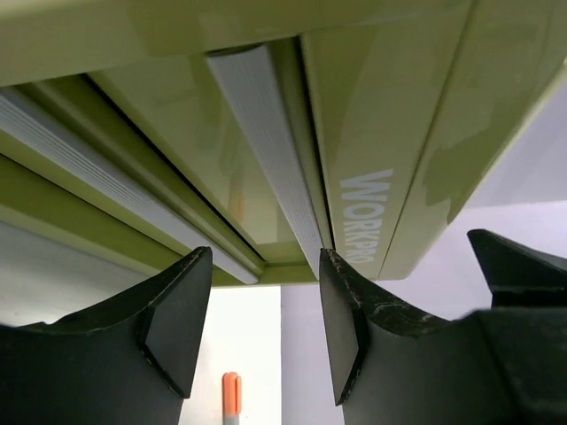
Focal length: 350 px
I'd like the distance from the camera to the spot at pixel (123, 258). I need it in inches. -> about 8.7 in
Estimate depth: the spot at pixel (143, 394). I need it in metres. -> about 0.076 m
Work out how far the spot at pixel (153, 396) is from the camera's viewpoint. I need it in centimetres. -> about 8.1 cm
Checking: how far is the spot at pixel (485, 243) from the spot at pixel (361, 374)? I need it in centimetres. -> about 22.9 cm
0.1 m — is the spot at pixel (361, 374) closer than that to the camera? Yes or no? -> yes
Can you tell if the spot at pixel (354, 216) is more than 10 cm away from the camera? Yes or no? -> yes
